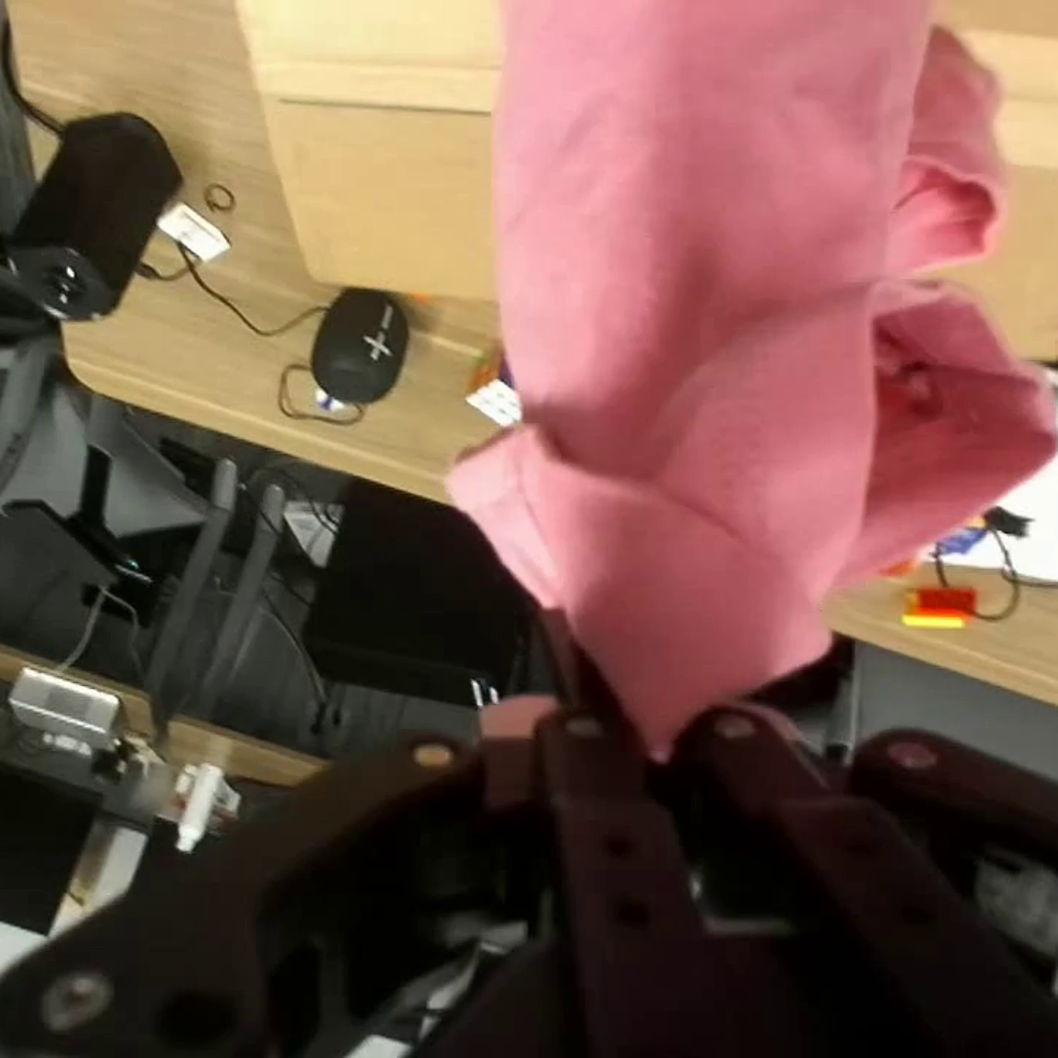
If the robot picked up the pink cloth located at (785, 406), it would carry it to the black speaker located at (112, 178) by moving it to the left in the frame.
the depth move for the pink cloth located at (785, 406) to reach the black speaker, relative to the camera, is farther
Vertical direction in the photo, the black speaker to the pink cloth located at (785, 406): down.
